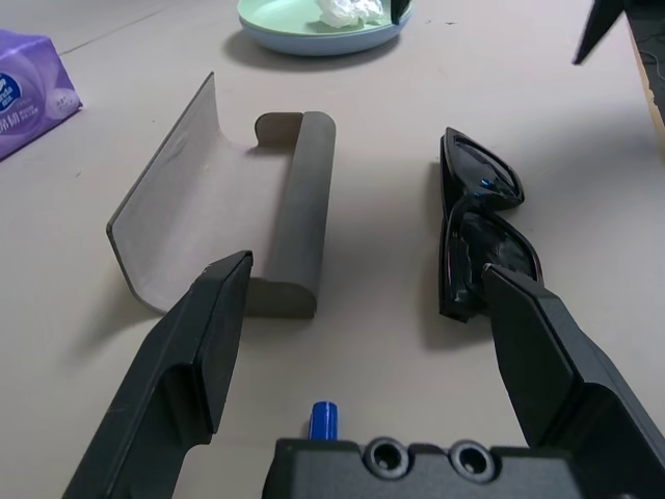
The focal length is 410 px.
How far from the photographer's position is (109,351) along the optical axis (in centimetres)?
18.8

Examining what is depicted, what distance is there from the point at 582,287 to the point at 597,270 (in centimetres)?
1.7

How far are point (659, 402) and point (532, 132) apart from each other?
0.693 ft

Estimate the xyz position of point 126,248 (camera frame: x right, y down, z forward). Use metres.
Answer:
(-0.090, -0.002, 0.178)

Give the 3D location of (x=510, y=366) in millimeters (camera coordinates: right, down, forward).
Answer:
(46, 29, 104)

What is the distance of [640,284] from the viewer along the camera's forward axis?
205 mm

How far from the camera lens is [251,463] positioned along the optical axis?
0.15m

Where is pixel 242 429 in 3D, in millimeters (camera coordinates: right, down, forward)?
(-35, 70, 161)

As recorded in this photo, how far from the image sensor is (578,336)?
8.7 centimetres

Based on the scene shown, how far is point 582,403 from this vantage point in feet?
0.26

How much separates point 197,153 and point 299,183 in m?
0.08

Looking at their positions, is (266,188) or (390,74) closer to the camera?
(266,188)

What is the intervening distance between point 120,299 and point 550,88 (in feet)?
1.23

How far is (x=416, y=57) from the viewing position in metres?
0.42

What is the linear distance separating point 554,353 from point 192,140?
0.735ft

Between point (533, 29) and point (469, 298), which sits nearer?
point (469, 298)

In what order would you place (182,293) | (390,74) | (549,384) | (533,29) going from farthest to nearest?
1. (533,29)
2. (390,74)
3. (182,293)
4. (549,384)

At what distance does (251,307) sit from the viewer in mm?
193

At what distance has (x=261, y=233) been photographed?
24.0 centimetres

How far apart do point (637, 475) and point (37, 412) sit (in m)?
0.20

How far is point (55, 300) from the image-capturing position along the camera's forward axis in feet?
0.69

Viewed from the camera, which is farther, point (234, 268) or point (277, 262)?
point (277, 262)

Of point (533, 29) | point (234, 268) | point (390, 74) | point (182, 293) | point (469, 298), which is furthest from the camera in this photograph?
point (533, 29)
